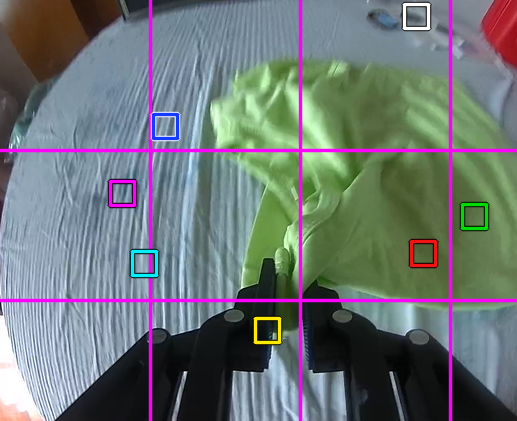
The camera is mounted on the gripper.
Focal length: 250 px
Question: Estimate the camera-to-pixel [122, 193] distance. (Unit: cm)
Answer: It's 23.6 cm away.

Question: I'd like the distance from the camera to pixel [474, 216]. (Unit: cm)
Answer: Somewhere near 19.7 cm.

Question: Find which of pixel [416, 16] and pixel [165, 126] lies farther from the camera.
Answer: The more distant is pixel [416, 16].

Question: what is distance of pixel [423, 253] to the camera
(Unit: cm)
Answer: Roughly 18.2 cm.

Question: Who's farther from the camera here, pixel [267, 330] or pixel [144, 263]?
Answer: That would be pixel [144, 263].

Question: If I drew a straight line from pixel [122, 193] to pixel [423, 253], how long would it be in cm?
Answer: The distance is about 29.8 cm.

